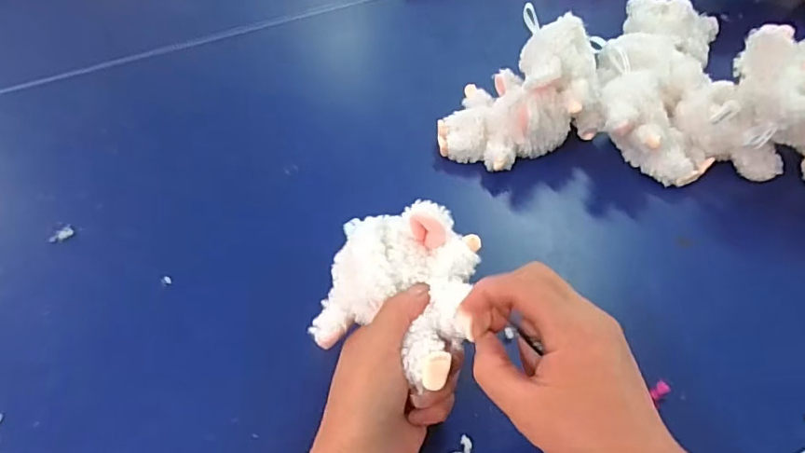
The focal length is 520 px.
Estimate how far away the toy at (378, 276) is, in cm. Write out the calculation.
Edge pixels: (472, 233), (419, 394)
True size ≈ 10.9 cm
Size in the image = sqrt((472 - 419)^2 + (394 - 233)^2) = 169 px
Distance = focal length * true size / size in the image = 520 * 10.9 / 169 = 33.5 cm
